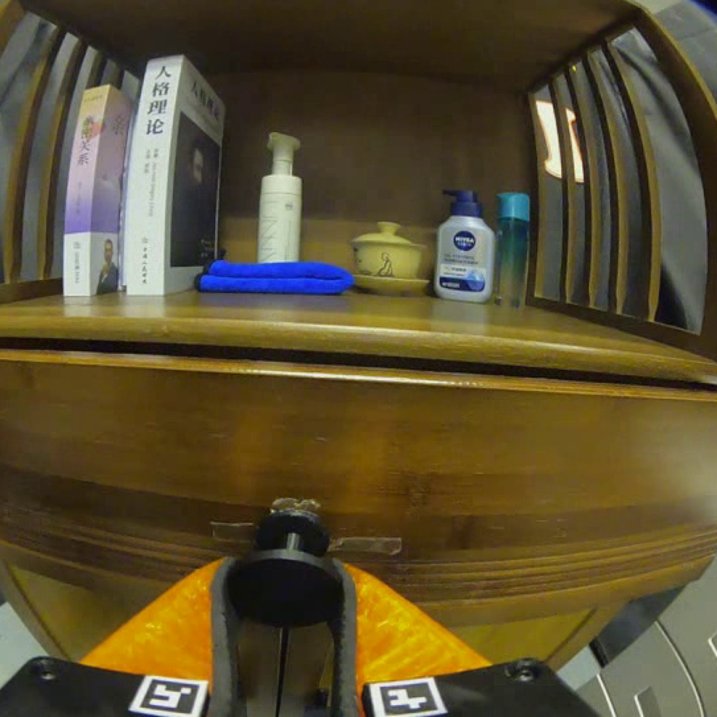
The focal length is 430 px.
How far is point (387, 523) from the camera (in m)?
0.15
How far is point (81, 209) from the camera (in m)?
0.31
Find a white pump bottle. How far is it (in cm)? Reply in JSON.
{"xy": [279, 185], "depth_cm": 39.2}
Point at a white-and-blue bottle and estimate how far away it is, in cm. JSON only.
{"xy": [468, 235], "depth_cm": 39.1}
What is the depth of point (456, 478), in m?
0.15
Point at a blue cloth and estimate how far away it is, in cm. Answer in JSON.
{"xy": [233, 277], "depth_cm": 36.5}
